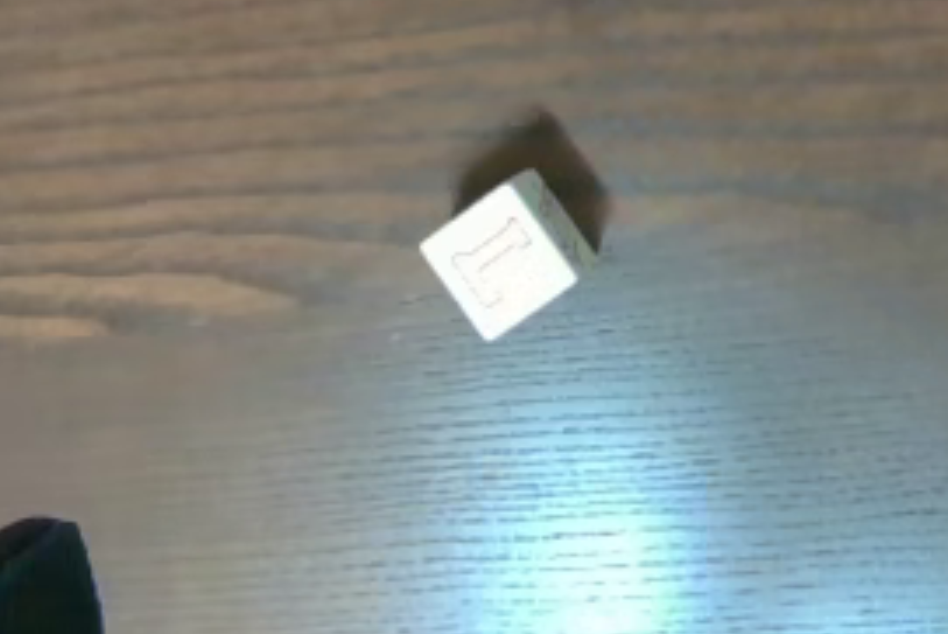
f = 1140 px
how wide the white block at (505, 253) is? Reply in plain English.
3.3 cm wide.

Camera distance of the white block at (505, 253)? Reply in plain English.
I'd estimate 28.2 cm.

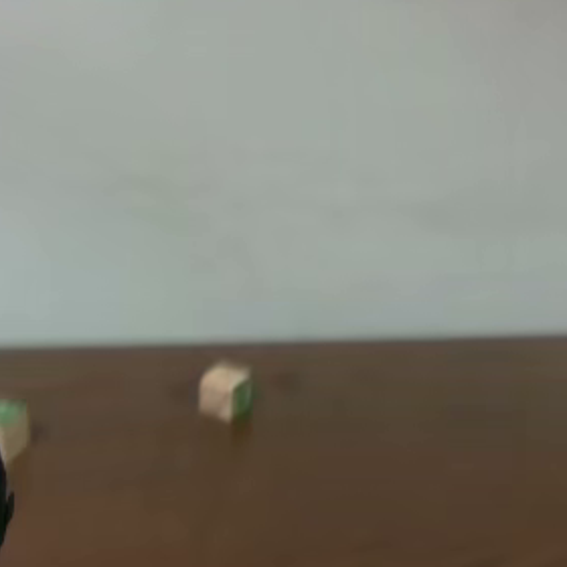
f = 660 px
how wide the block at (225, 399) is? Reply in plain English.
4.2 cm wide.

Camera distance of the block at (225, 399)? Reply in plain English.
I'd estimate 51.7 cm.

